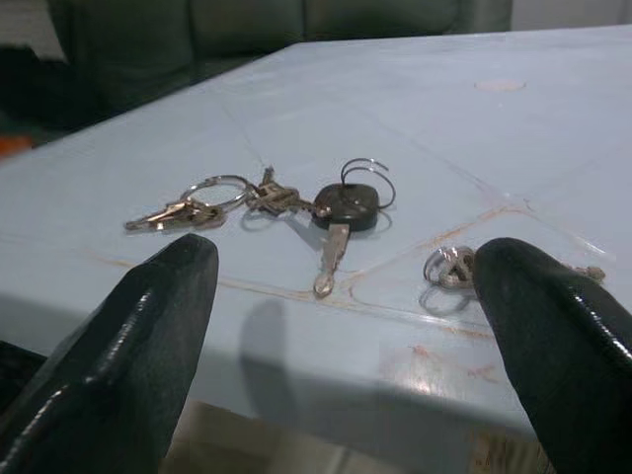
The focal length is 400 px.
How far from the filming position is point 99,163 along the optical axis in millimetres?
329

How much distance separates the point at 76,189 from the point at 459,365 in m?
0.280

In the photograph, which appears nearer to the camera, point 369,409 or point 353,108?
point 369,409

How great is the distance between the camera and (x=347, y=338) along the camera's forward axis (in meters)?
0.146

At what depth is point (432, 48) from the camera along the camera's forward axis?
66.8 centimetres

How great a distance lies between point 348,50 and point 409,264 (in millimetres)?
644

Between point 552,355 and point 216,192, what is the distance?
0.221 metres

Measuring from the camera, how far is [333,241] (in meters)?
0.194

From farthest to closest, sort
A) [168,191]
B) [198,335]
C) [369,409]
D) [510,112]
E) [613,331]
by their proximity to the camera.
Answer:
[510,112], [168,191], [369,409], [198,335], [613,331]

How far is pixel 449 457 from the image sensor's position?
0.404ft

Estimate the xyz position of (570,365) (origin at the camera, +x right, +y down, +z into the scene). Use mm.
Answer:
(43, 22, 67)

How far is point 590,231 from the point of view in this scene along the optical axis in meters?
0.188

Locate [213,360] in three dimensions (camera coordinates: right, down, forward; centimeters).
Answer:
(-3.8, 4.7, 14.7)

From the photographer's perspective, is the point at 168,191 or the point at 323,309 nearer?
the point at 323,309

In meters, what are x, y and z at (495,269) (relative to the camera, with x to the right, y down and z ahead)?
(0.042, 0.008, 0.093)

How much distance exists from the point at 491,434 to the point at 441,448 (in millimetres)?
16

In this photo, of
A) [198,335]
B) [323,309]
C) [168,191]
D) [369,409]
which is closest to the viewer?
[198,335]

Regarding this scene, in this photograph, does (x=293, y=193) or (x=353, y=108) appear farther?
(x=353, y=108)

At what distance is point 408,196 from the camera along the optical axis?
23.0 centimetres

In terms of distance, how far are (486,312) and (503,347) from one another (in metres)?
0.012

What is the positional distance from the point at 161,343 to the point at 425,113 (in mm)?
348

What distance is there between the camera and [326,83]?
19.91 inches

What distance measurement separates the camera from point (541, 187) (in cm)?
22.7
